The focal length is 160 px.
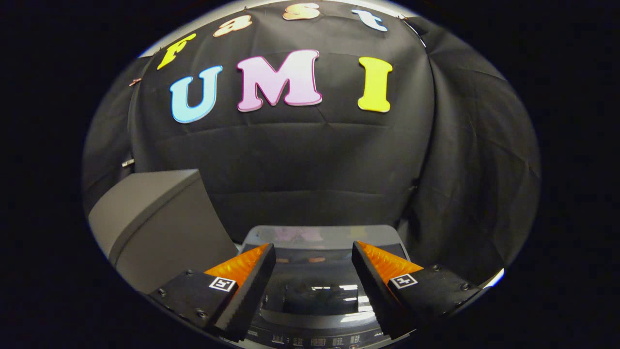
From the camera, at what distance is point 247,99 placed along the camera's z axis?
0.455m

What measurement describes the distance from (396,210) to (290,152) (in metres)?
0.578

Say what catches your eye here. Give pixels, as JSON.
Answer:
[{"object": "grey box", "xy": [155, 218]}, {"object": "dark grey top-loading washing machine", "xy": [319, 237]}]

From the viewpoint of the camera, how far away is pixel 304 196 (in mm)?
623

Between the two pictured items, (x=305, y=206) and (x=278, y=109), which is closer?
(x=278, y=109)

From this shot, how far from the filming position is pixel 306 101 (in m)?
0.474

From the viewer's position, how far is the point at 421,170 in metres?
0.595

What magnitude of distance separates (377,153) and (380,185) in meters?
0.159

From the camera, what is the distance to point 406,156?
0.570 meters

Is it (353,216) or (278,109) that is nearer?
(278,109)

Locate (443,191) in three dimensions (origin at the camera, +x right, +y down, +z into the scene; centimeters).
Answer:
(55.3, 5.1, 51.2)

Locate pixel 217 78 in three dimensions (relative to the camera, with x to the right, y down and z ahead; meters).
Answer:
(-0.373, -0.448, 0.392)

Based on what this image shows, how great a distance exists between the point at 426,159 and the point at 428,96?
325 millimetres

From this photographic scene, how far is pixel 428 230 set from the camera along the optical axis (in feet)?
1.855

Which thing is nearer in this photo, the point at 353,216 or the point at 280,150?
the point at 280,150

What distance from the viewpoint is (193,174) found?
0.246m

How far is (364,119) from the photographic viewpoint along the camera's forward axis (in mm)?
509

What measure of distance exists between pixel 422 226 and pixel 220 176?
0.933 meters
